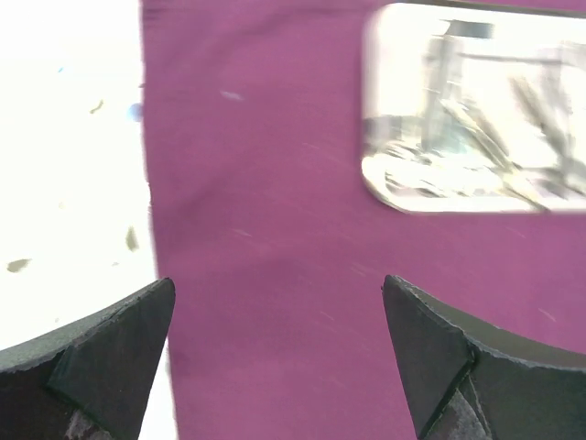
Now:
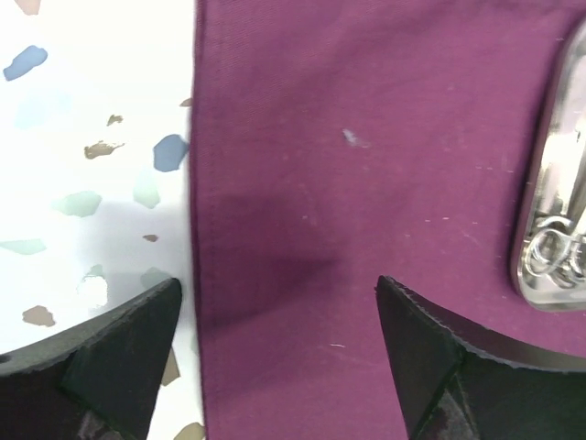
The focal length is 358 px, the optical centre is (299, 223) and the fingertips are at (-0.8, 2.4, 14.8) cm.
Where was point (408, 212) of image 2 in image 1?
[280, 142]
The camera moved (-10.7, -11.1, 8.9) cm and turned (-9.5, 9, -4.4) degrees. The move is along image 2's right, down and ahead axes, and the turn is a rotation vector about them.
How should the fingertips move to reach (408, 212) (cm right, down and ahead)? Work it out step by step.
Same point in image 1: (280, 142)
Lens distortion: small
Without the rotation = (280, 142) rotated by (9.5, -9, 4.4) degrees = (229, 70)
Parallax in x = 229 - 408 = -179 px
Pixels from centre = 229 - 299 = -70 px
Depth = (focal length * move right - pixels from centre * move ahead) / parallax = (358 * (-10.7) - (-70) * 8.9) / (-179) = (-3830.6 - (-623)) / (-179) = -3207.6 / (-179) = 17.9 cm
Right of the camera = (x - centre x) * depth / focal length = (408 - 299) * 17.9 / 358 = 5.5 cm
Down from the camera = (y - centre y) * depth / focal length = (212 - 223) * 17.9 / 358 = -0.5 cm
Offset = (right, down, depth) - fingertips = (5.5, -0.5, 17.9) - (-0.8, 2.4, 14.8) = (6.3, -2.9, 3.1) cm
Between the fingers? no
